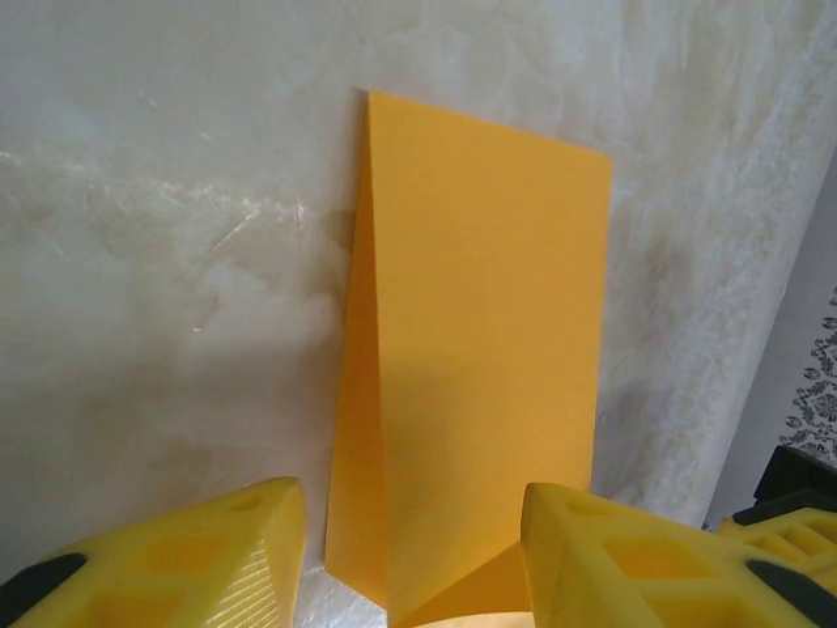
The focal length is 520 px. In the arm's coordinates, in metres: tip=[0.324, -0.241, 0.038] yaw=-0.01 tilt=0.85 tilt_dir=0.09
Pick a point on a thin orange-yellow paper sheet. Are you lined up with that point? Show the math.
Thin orange-yellow paper sheet: pixel (466, 406)
Where the gripper would land, going straight down: (384, 487)
Offset right in the picture ≈ 0.026 m
Offset up in the picture ≈ 0.006 m
Picture right, in the arm's axes = (cos(yaw), sin(yaw)) = (cos(-0.01), sin(-0.01)) = (1.000, -0.010)
Picture up, in the arm's axes = (-sin(yaw), cos(yaw)) = (0.010, 1.000)
Move = offset right × picture right + offset up × picture up = 0.026 × (1.000, -0.010) + 0.006 × (0.010, 1.000) = (0.026, 0.006) m
New position = tip + move = (0.324, -0.241) + (0.026, 0.006) = (0.350, -0.235) m
Distance to move = √(0.026² + 0.006²) = 0.027 m
Lined up (within 0.02 m)? 0.027 ≥ 0.02, so no
